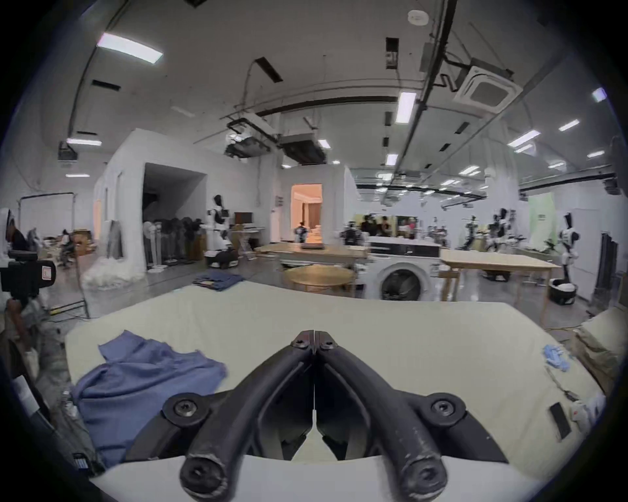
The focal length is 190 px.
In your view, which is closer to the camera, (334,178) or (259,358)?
(259,358)

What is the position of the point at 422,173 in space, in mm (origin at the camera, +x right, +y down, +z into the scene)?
(5067, -3639, 7225)

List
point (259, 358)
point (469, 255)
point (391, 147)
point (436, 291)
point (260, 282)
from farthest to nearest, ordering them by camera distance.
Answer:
point (391, 147), point (260, 282), point (469, 255), point (436, 291), point (259, 358)

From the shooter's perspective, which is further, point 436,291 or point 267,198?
point 267,198

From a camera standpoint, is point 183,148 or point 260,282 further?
point 183,148

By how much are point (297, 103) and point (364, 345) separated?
4.519 metres

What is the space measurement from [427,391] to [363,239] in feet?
8.449

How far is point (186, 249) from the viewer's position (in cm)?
413.4

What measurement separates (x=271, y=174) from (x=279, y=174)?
1.477ft

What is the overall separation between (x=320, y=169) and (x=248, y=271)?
443.0 centimetres

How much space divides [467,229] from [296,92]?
23.127ft

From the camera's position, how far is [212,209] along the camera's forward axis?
10.900 feet

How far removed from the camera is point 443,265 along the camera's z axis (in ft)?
3.884

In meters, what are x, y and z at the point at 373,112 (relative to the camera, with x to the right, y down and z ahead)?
(2.167, -5.041, 5.301)

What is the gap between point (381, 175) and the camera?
7738 mm

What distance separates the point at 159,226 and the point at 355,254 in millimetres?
4101

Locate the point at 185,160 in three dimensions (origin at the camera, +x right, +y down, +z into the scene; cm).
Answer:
(-313.5, -221.1, 350.5)

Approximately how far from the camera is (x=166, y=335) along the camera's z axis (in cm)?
47.4

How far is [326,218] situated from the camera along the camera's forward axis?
20.714ft

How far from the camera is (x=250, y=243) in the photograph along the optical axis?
5.537m

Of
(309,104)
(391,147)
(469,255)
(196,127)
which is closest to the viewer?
(469,255)

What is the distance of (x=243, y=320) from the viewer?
26.96 inches

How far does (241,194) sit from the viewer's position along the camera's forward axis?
5.538 meters
